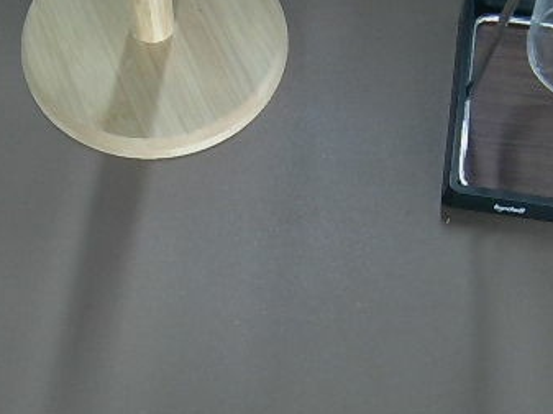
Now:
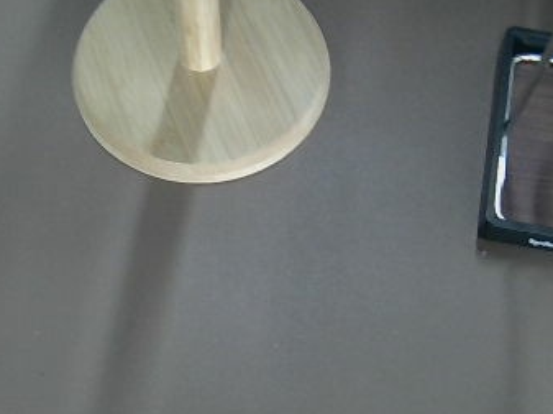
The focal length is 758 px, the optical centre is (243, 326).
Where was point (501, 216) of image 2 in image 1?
[464, 182]
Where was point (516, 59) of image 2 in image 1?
[478, 21]
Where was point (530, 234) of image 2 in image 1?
[495, 199]
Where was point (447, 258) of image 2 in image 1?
[411, 228]
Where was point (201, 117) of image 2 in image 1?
[154, 90]
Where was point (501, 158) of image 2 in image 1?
[464, 123]
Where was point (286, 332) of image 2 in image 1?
[247, 309]
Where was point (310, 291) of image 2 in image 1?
[271, 266]
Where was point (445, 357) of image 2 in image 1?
[411, 329]
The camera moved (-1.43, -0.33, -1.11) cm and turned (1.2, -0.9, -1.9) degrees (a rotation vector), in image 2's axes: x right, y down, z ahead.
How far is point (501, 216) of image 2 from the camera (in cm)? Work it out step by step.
In image 1: (464, 182)
Lens distortion: small
Without the rotation = (464, 182) rotated by (-1.2, 0.9, 1.9) degrees = (481, 205)
Disparity in x = 481 - 501 = -20 px
Pixels from centre = 481 - 243 = 238 px
Depth = (focal length * move right - pixels from centre * move ahead) / disparity = (758 * (-1.43) - 238 * (-1.11)) / (-20) = (-1083.94 - (-264.18)) / (-20) = -819.76 / (-20) = 41.0 cm
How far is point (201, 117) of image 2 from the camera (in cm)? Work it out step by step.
In image 1: (154, 90)
Lens distortion: small
Without the rotation = (154, 90) rotated by (-1.2, 0.9, 1.9) degrees = (174, 105)
Disparity in x = 174 - 201 = -27 px
Pixels from centre = 174 - 243 = -69 px
Depth = (focal length * move right - pixels from centre * move ahead) / disparity = (758 * (-1.43) - (-69) * (-1.11)) / (-27) = (-1083.94 - 76.59) / (-27) = -1160.53 / (-27) = 43.0 cm
